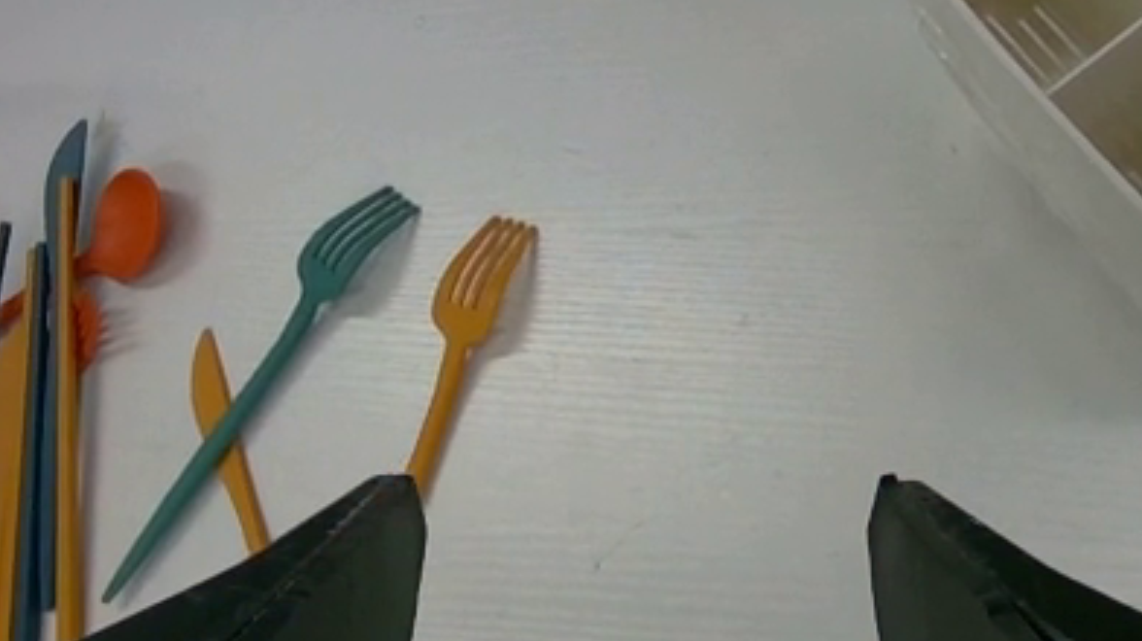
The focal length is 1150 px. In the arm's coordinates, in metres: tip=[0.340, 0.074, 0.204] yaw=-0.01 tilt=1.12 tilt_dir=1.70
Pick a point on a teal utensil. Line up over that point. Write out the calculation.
Teal utensil: at (71, 158)
Spot straight below the gripper: (837, 578)
Offset right in the picture ≈ -0.289 m
Offset up in the picture ≈ 0.163 m
Picture right, in the arm's axes = (cos(yaw), sin(yaw)) = (cos(-0.01), sin(-0.01)) = (1.000, -0.010)
Picture up, in the arm's axes = (-sin(yaw), cos(yaw)) = (0.010, 1.000)
Move = offset right · picture right + offset up · picture up = -0.289 · (1.000, -0.010) + 0.163 · (0.010, 1.000) = (-0.287, 0.166) m
Goal = tip + move = (0.340, 0.074) + (-0.287, 0.166) = (0.053, 0.240) m
Length of the move = √((-0.287)² + 0.166²) = 0.332 m
Lined up before the move (within 0.02 m)? 0.332 ≥ 0.02, so no
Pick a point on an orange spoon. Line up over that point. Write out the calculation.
Orange spoon: at (129, 228)
Spot straight below the gripper: (837, 578)
Offset right in the picture ≈ -0.254 m
Offset up in the picture ≈ 0.129 m
Picture right, in the arm's axes = (cos(yaw), sin(yaw)) = (cos(-0.01), sin(-0.01)) = (1.000, -0.010)
Picture up, in the arm's axes = (-sin(yaw), cos(yaw)) = (0.010, 1.000)
Move = offset right · picture right + offset up · picture up = -0.254 · (1.000, -0.010) + 0.129 · (0.010, 1.000) = (-0.253, 0.132) m
Goal = tip + move = (0.340, 0.074) + (-0.253, 0.132) = (0.087, 0.206) m
Length of the move = √((-0.253)² + 0.132²) = 0.285 m
Lined up before the move (within 0.02 m)? 0.285 ≥ 0.02, so no
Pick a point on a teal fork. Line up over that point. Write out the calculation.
Teal fork: at (336, 252)
Spot straight below the gripper: (837, 578)
Offset right in the picture ≈ -0.168 m
Offset up in the picture ≈ 0.113 m
Picture right, in the arm's axes = (cos(yaw), sin(yaw)) = (cos(-0.01), sin(-0.01)) = (1.000, -0.010)
Picture up, in the arm's axes = (-sin(yaw), cos(yaw)) = (0.010, 1.000)
Move = offset right · picture right + offset up · picture up = -0.168 · (1.000, -0.010) + 0.113 · (0.010, 1.000) = (-0.167, 0.115) m
Goal = tip + move = (0.340, 0.074) + (-0.167, 0.115) = (0.173, 0.189) m
Length of the move = √((-0.167)² + 0.115²) = 0.203 m
Lined up before the move (within 0.02 m)? 0.203 ≥ 0.02, so no
